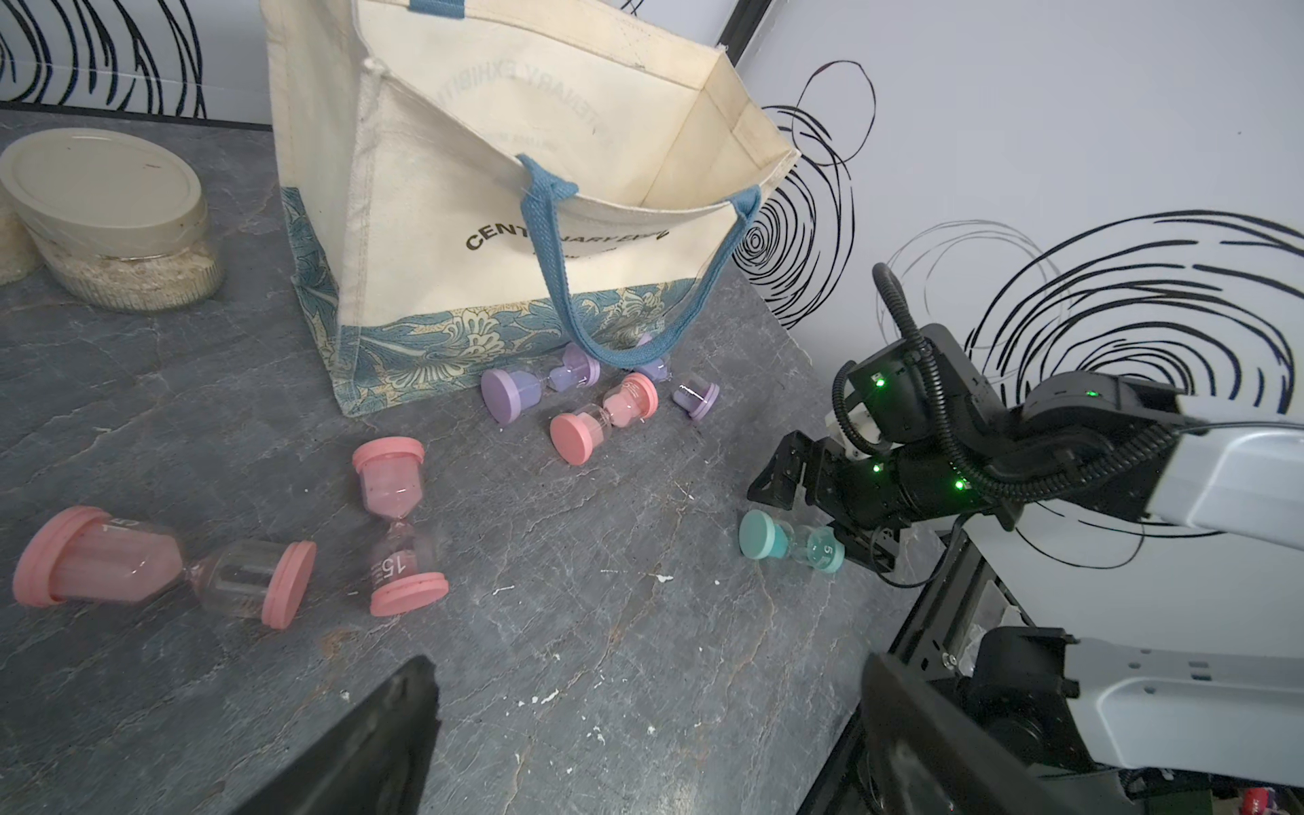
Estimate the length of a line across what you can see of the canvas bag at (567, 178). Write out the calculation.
Physical size ≈ 37.6 cm
Edge pixels: (286, 210), (796, 153)
Apparent size = sqrt((796 - 286)^2 + (210 - 153)^2) = 513 px
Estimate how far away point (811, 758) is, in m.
0.375
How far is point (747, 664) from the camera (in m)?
0.389
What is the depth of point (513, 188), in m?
0.235
